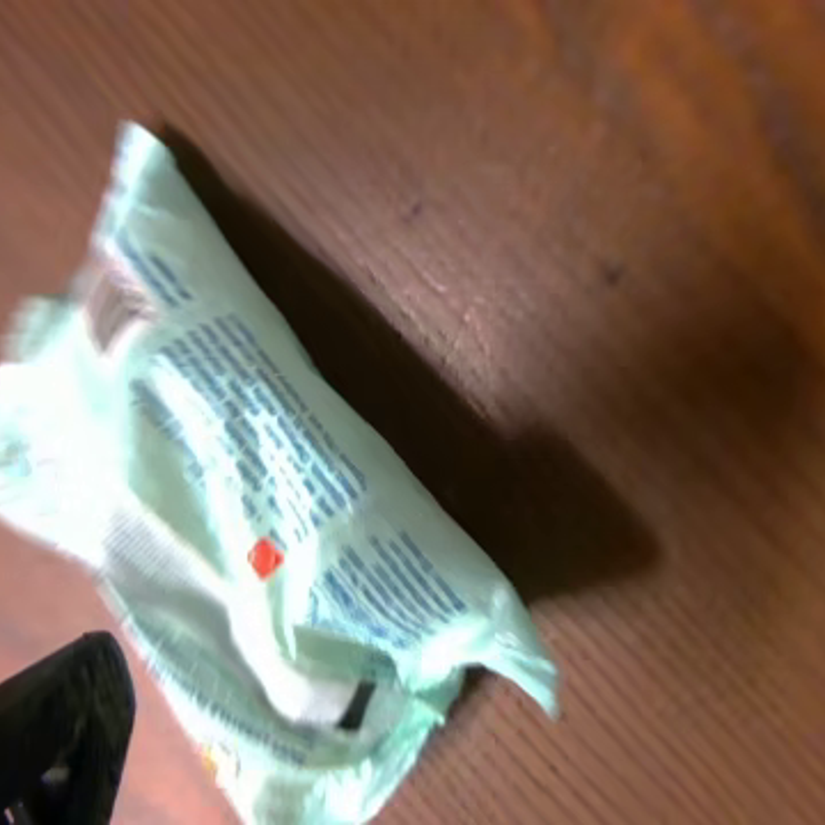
The gap from the gripper tips to the packet @ (170, 454) is around 67 mm.
